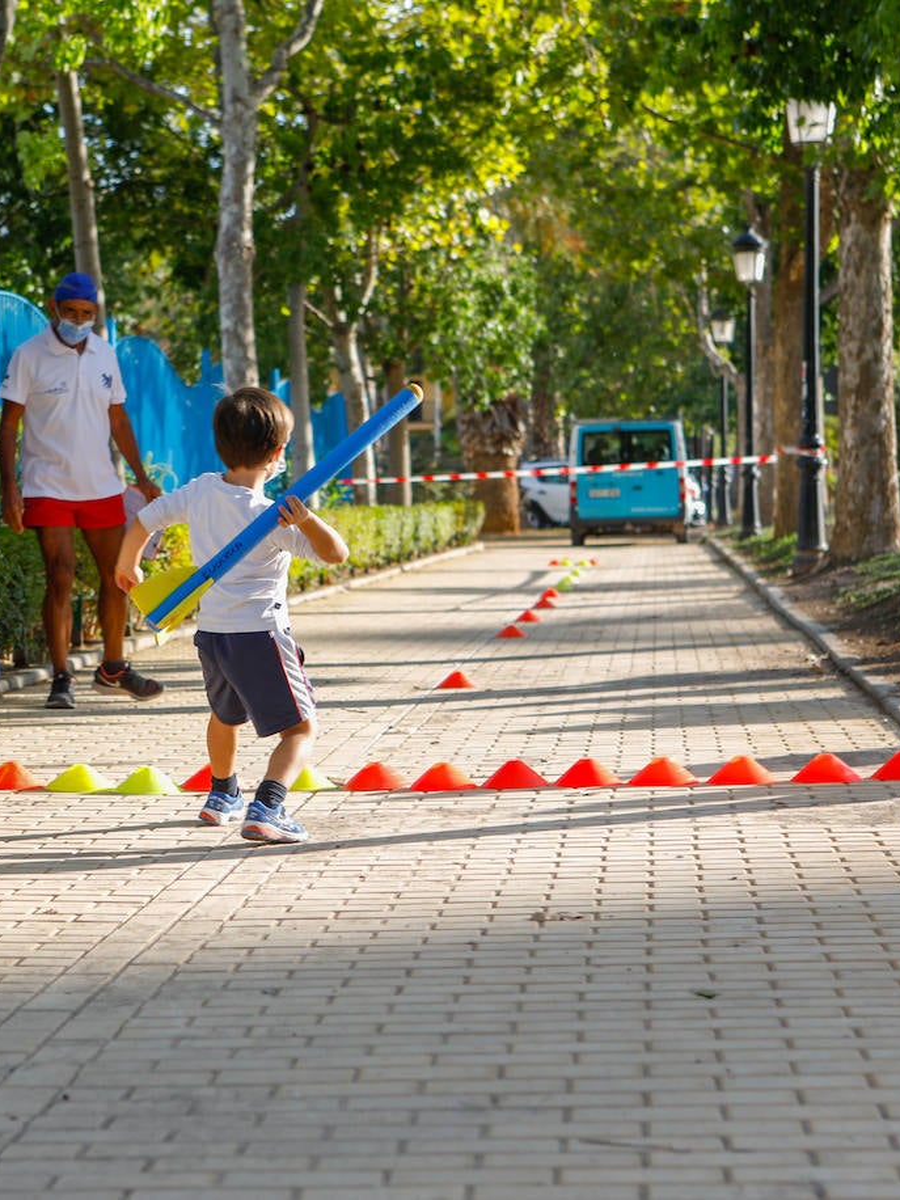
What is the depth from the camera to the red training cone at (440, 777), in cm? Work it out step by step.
Opposite edges: (410, 788), (477, 785)
True span parallel to the image plane ≈ 27.1 cm
Span in the image = √((477 − 410)² + (788 − 785)²) = 67 px
Focal length ≈ 1980 px
Depth = focal length × true span ÷ span in the image = 1980 × 27.1 ÷ 67 = 800.9 cm
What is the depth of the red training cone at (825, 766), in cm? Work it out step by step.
Opposite edges: (791, 780), (860, 780)
True span parallel to the image plane ≈ 28.2 cm
Span in the image = 860 − 791 = 69 px
Depth = focal length × true span ÷ span in the image = 1980 × 28.2 ÷ 69 = 809.2 cm
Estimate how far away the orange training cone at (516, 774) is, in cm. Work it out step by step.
Opposite edges: (482, 785), (548, 782)
True span parallel to the image plane ≈ 27.2 cm
Span in the image = √((548 − 482)² + (785 − 782)²) = 66 px
Depth = focal length × true span ÷ span in the image = 1980 × 27.2 ÷ 66 = 816.0 cm
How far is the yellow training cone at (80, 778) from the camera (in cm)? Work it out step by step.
Opposite edges: (46, 785), (108, 785)
True span parallel to the image plane ≈ 25.3 cm
Span in the image = 108 − 46 = 62 px
Depth = focal length × true span ÷ span in the image = 1980 × 25.3 ÷ 62 = 808.0 cm
